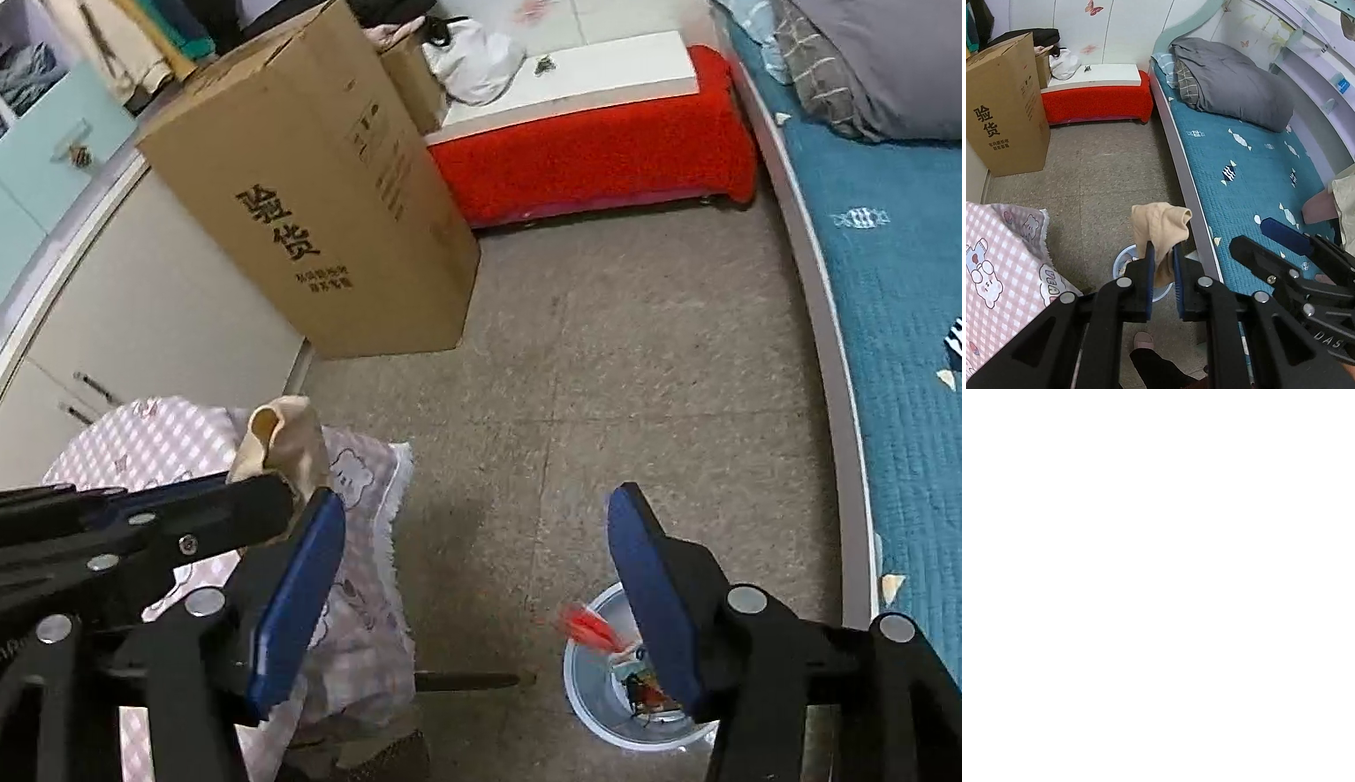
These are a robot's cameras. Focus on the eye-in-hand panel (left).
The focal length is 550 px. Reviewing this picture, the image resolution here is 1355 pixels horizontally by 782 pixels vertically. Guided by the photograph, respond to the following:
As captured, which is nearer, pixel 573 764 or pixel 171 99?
pixel 573 764

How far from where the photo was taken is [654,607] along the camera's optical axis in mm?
89

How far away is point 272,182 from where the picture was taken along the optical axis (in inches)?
38.75

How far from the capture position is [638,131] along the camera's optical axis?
112.8 centimetres

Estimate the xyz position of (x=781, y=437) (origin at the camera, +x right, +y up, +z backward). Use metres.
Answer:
(0.589, -0.098, -0.954)

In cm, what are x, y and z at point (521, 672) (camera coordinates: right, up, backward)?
(7.7, -52.2, -91.1)

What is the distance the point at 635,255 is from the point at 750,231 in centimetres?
31.2

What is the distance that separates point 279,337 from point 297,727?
1.237m

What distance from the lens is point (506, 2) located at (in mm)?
1205

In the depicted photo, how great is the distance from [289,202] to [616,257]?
81.6cm

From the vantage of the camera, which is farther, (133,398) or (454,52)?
(454,52)

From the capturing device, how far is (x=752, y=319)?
111.2 centimetres

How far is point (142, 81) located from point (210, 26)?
0.777ft

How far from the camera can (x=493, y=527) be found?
3.589 ft

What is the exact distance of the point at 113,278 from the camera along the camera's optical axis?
928 millimetres

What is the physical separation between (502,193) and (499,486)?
2.470 feet

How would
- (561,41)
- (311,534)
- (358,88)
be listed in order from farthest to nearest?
(561,41)
(358,88)
(311,534)

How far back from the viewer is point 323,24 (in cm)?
85.7

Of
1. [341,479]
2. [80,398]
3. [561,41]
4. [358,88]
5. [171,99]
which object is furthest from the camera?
[561,41]

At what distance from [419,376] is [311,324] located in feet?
1.075

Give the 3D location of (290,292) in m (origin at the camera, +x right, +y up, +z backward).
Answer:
(-0.479, 0.245, -1.300)

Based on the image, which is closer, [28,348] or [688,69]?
[28,348]

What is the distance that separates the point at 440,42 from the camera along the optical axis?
3.860 feet
